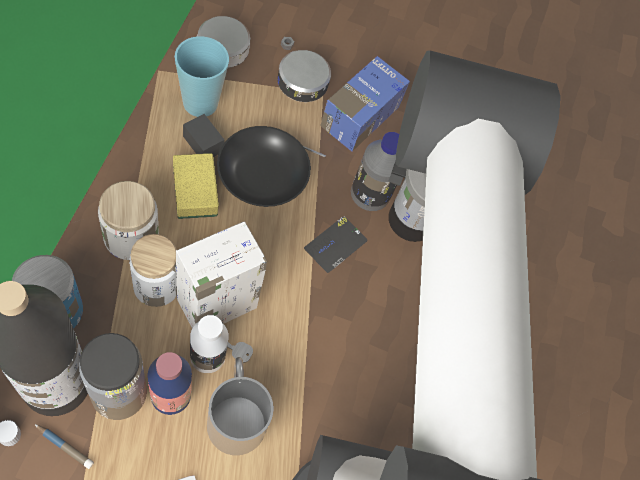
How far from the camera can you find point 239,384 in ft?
3.278

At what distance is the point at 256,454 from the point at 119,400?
204 mm

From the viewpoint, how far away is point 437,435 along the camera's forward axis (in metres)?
0.466

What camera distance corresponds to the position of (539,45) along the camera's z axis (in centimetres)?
142.1

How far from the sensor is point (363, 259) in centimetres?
118.0

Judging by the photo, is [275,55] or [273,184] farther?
[275,55]

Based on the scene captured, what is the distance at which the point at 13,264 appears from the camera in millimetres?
2061

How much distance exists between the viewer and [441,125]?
0.605 meters

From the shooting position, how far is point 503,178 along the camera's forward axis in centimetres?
57.4

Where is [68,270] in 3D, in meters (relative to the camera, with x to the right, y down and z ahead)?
(-0.315, 0.038, 0.986)

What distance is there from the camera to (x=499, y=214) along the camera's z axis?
1.813ft

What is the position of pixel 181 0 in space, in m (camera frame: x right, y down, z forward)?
(-0.444, -0.769, 2.527)

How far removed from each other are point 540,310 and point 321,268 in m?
0.338

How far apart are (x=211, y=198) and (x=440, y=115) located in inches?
23.62

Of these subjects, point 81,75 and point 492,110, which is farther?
point 81,75

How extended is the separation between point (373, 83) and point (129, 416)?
61.7 centimetres

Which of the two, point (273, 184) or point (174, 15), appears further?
point (174, 15)
